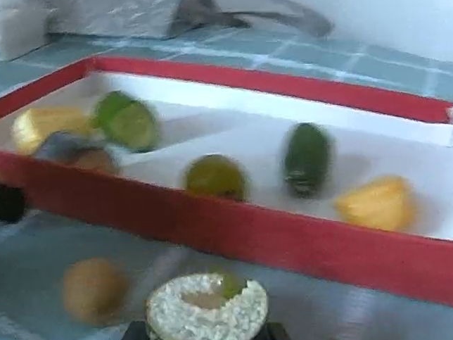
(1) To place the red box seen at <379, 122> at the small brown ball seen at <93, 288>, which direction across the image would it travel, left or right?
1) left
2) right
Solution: 1
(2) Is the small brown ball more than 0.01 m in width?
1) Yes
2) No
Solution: 1
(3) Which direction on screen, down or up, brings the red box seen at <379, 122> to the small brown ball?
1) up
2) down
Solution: 2
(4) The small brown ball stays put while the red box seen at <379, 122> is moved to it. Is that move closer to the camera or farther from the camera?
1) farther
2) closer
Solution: 2
